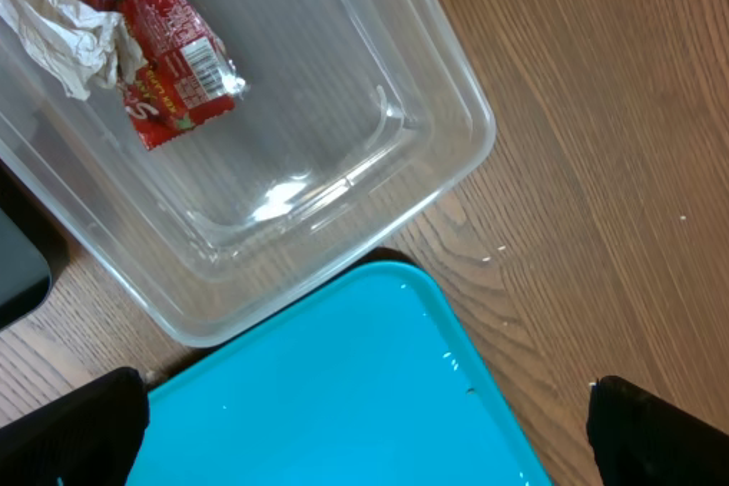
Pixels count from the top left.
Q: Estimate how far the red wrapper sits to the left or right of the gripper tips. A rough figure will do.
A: Left 10 cm.
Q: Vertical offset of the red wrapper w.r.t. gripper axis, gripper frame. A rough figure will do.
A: Up 3 cm.
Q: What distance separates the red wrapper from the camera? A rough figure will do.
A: 26 cm.
